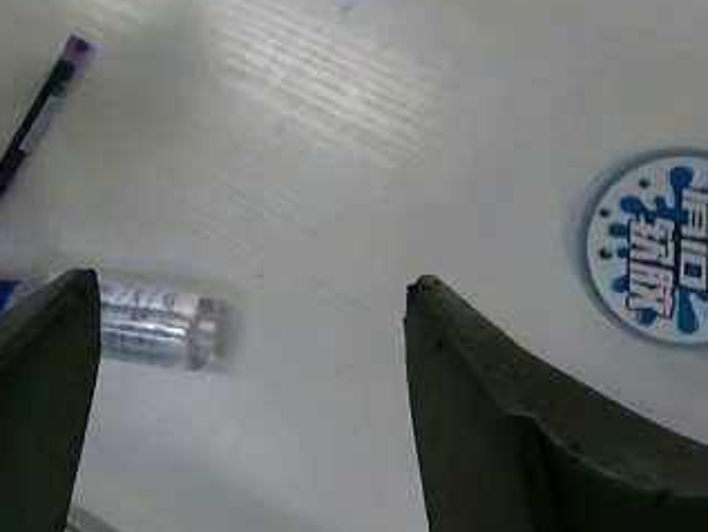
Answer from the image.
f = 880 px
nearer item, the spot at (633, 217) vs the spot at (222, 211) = spot at (633, 217)
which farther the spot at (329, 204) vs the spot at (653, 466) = spot at (329, 204)
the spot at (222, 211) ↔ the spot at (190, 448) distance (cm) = 10.6
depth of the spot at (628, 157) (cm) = 34.8
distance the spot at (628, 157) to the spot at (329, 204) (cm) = 12.1
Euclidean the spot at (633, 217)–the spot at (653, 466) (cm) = 22.1
